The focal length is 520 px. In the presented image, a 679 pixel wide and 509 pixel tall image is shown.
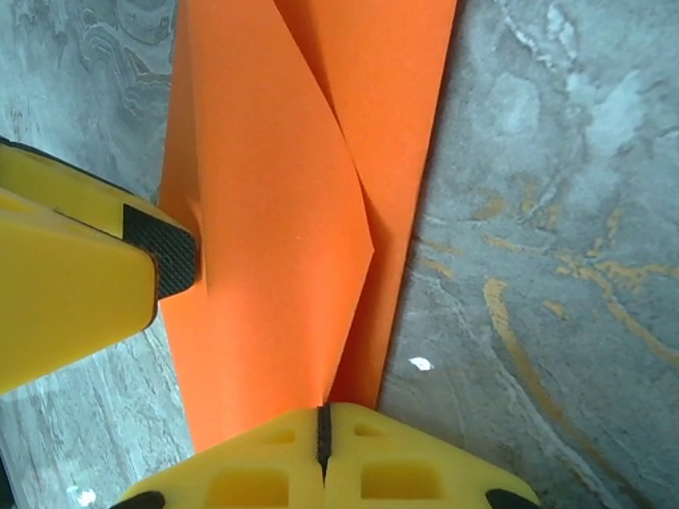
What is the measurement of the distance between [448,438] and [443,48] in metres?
0.06

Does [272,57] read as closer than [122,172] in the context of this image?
Yes

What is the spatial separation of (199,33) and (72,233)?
51 millimetres

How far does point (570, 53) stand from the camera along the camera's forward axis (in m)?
0.07

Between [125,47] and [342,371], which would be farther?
[125,47]

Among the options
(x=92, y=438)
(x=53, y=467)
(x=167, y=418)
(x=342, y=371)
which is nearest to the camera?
(x=342, y=371)

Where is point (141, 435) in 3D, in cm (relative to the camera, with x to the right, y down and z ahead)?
(-6.7, 6.1, 17.4)

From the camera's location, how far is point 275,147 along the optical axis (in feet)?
0.33

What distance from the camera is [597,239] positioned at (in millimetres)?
66

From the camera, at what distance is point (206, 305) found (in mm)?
133

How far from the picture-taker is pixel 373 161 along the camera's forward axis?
0.09 meters

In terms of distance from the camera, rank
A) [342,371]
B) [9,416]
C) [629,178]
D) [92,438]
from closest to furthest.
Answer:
1. [629,178]
2. [342,371]
3. [92,438]
4. [9,416]

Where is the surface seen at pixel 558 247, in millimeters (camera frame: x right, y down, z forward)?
(29, -1, 69)

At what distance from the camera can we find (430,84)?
0.08 metres

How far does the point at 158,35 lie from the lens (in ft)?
0.49

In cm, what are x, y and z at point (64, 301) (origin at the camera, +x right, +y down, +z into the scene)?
(-4.7, 0.8, 8.7)

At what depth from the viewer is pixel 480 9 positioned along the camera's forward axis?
0.07 meters

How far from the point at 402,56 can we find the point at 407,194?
2.2 cm

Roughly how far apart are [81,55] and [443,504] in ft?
0.69

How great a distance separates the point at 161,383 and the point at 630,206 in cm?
14.1

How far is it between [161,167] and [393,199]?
92 millimetres

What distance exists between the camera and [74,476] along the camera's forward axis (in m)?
0.23

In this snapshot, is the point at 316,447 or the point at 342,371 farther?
the point at 342,371
